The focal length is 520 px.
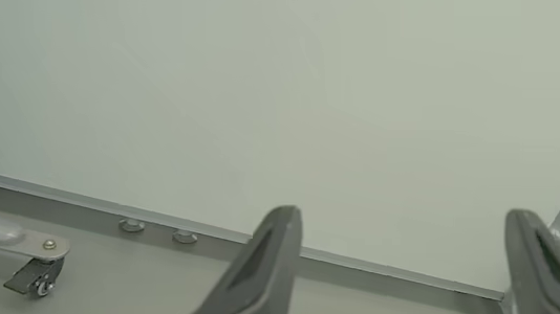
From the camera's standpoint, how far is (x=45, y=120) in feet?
2.63

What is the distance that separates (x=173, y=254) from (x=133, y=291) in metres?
0.11

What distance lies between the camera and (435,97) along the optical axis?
72.9 cm

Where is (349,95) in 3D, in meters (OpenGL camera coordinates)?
(0.103, 0.089, -0.740)

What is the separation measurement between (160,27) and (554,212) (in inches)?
26.13

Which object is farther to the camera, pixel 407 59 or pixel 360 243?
pixel 360 243

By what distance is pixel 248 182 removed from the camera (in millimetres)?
819

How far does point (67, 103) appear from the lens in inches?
30.89

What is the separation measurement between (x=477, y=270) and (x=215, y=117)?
0.51 m

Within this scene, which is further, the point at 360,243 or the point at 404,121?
the point at 360,243

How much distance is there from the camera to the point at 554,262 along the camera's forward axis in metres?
0.08

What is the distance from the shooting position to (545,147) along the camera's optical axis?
0.74m

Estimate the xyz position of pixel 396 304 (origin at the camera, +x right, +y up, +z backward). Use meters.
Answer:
(0.213, -0.268, -0.902)

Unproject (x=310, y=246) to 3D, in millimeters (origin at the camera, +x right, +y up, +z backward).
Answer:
(54, -149, -857)

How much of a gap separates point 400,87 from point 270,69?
0.18 m

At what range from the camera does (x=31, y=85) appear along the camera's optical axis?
0.78 meters

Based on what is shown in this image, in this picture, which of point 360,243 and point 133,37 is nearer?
point 133,37

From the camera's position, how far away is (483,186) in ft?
2.57

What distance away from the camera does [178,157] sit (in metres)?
0.81

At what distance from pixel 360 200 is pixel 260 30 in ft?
0.98

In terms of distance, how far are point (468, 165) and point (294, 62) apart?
1.017 ft
